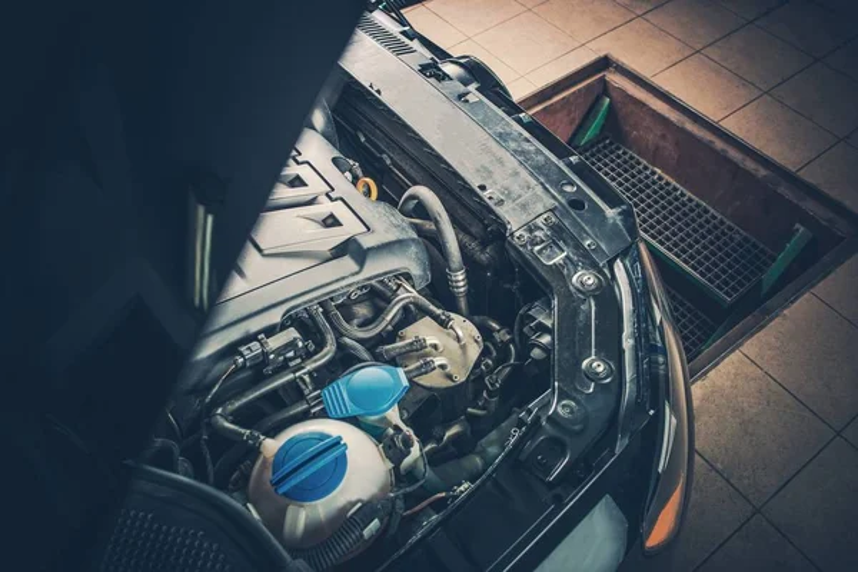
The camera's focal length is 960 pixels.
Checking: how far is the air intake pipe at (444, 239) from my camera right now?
114.1 cm
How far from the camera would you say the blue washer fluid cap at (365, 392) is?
97.9 cm
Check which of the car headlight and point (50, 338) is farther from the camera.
the car headlight
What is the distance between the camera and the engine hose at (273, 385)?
101.7 cm
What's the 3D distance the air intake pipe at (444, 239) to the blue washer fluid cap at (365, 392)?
24.5 cm
